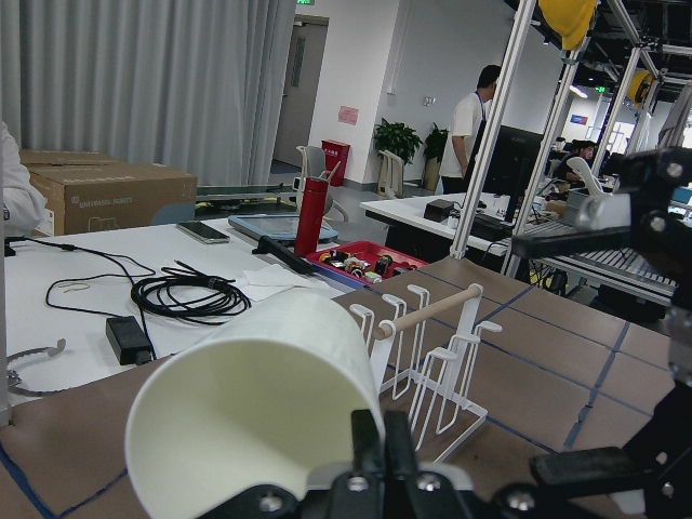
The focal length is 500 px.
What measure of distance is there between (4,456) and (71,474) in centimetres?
6.5

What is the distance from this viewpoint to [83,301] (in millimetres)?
938

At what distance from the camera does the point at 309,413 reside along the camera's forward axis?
21.9 centimetres

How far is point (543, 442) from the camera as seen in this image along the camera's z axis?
0.673 meters

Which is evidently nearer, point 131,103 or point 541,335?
point 541,335

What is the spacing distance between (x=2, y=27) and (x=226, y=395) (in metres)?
3.619

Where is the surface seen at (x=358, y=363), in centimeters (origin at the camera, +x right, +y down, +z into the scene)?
(0.3, 3.4, 16.7)

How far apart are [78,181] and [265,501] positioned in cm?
297.0

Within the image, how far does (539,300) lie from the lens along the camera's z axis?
1.245m

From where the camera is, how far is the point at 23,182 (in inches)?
54.37

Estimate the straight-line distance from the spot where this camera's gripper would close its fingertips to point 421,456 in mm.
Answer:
475

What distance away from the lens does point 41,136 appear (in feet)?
10.679

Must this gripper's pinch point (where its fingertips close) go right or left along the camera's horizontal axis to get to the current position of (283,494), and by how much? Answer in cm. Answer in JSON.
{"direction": "left", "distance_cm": 2.6}

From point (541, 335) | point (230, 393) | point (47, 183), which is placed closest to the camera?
point (230, 393)

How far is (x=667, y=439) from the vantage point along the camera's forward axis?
196mm

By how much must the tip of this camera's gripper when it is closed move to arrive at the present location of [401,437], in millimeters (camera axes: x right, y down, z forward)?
(2, -9, -22)

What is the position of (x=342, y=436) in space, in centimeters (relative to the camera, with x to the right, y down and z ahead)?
(-0.3, 7.3, 20.9)

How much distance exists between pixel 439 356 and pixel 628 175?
34.0cm

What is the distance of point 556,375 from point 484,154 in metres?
0.649

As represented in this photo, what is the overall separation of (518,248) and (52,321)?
2.879 ft

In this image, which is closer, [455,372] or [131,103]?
[455,372]

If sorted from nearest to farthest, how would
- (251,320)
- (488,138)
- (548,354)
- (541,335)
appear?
(251,320)
(548,354)
(541,335)
(488,138)

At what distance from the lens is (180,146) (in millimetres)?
4073

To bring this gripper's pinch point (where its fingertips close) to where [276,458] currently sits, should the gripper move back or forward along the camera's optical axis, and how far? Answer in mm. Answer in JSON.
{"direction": "forward", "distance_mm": 44}

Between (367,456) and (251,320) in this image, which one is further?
(251,320)

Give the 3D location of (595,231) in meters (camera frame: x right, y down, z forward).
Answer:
(0.094, -0.011, 0.191)

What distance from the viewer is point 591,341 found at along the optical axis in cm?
105.7
